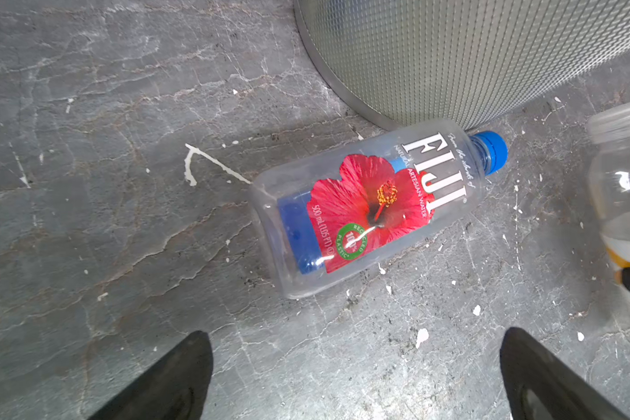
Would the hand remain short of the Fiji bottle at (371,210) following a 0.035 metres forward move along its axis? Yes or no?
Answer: Yes
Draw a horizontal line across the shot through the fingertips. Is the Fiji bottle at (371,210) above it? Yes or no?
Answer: Yes
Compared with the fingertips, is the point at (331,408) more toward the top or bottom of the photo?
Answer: Bottom
